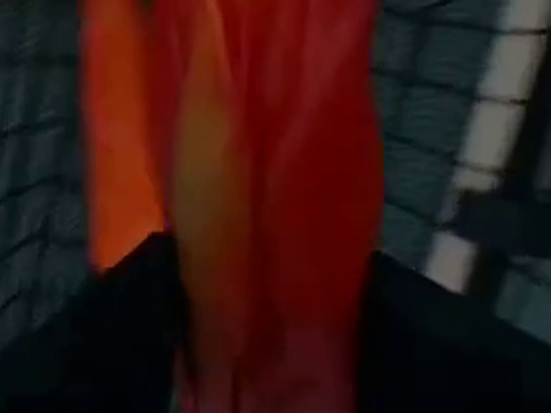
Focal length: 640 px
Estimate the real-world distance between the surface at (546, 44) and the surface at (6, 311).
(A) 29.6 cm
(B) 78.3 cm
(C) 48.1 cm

(A) 29.6 cm

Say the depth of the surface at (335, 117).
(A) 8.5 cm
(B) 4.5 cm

(A) 8.5 cm

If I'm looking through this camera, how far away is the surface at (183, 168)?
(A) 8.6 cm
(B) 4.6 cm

(A) 8.6 cm

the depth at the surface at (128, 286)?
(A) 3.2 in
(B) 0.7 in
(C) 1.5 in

(A) 3.2 in

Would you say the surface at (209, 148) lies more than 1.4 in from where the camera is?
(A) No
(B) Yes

(B) Yes

